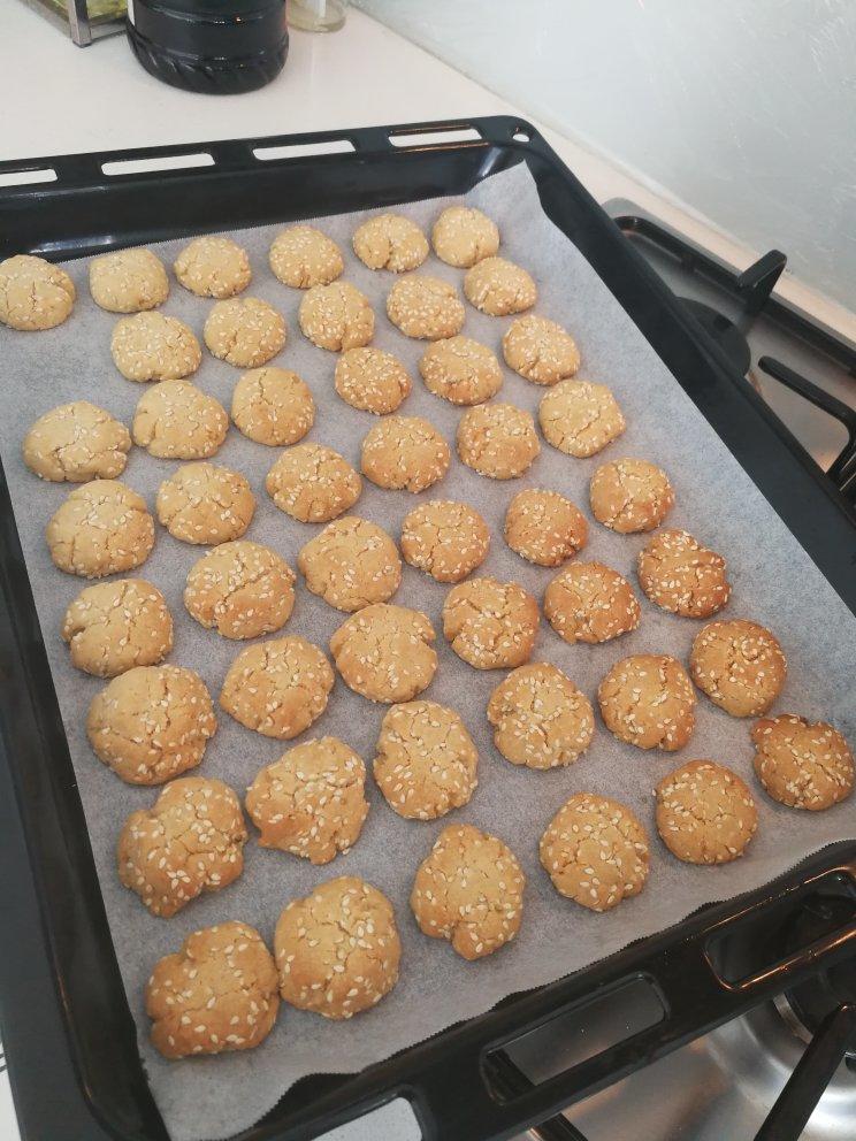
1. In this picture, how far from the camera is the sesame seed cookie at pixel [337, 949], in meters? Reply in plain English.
I'd say 0.476 m.
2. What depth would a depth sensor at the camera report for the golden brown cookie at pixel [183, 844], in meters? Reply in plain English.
Looks like 0.489 m.
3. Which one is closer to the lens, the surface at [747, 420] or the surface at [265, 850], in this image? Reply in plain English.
That's the surface at [265, 850].
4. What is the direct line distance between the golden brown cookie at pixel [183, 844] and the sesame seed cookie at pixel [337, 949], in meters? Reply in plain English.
They're about 0.071 m apart.
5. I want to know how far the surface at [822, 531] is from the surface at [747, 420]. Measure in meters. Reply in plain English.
Straight line: 0.069 m.
